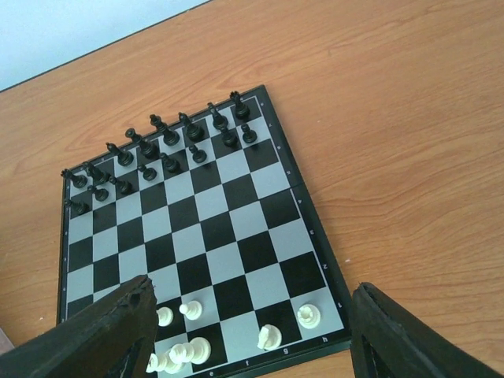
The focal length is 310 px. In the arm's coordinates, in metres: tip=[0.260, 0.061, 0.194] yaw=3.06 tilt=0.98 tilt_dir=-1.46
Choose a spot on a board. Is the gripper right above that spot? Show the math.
Board: pixel (237, 220)
Spot straight below the gripper: (316, 321)
Offset right in the image ~ -0.069 m
Offset up in the image ~ 0.091 m
Image right, in the arm's axes = (cos(yaw), sin(yaw)) = (cos(3.06), sin(3.06)) = (-0.997, 0.082)
Image up, in the arm's axes = (-sin(yaw), cos(yaw)) = (-0.082, -0.997)
Move = offset right * image right + offset up * image up = -0.069 * (-0.997, 0.082) + 0.091 * (-0.082, -0.997) = (0.061, -0.096) m
Target = tip + move = (0.260, 0.061) + (0.061, -0.096) = (0.321, -0.035) m
Distance to move = sqrt(0.061**2 + (-0.096)**2) = 0.114 m
Lined up (within 0.02 m)? 0.114 >= 0.02, so no
